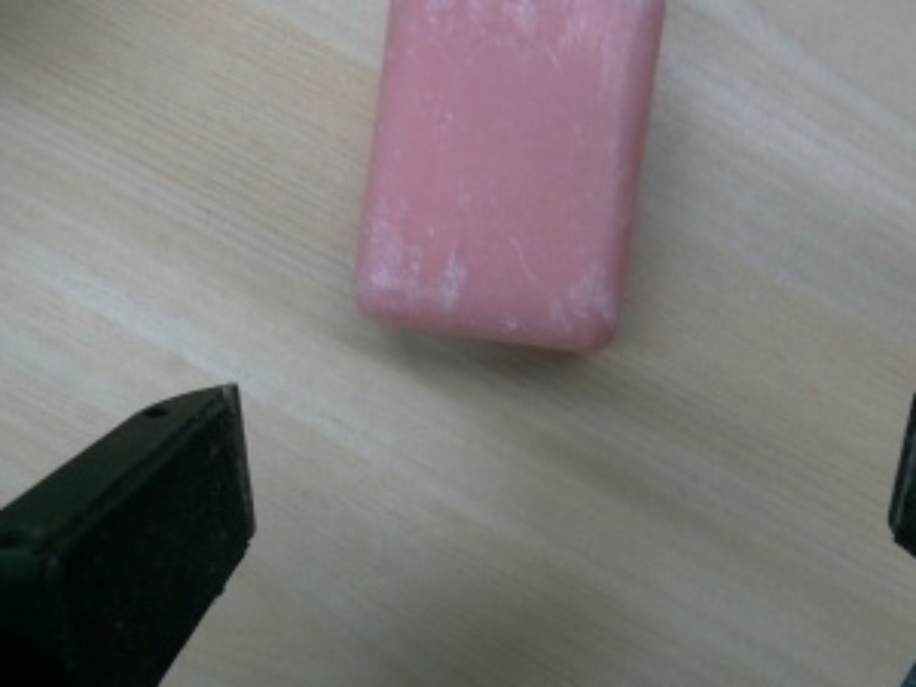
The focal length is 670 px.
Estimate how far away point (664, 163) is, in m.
0.154
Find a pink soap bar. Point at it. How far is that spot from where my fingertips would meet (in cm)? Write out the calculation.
Where the fingertips would meet: at (564, 404), depth ≈ 11.2 cm
Pink soap bar: at (514, 96), depth ≈ 12.4 cm
Ahead = object depth − fingertip depth = 12.4 − 11.2 = 1.2 cm
Right of the fingertips ≈ -0.8 cm
Down from the fingertips ≈ -5.7 cm
Total distance = √(ahead² + right² + down²) = √(1.2² + (-0.8)² + (-5.7)²) = 5.9 cm
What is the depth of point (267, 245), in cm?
16.0
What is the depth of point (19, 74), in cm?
16.0
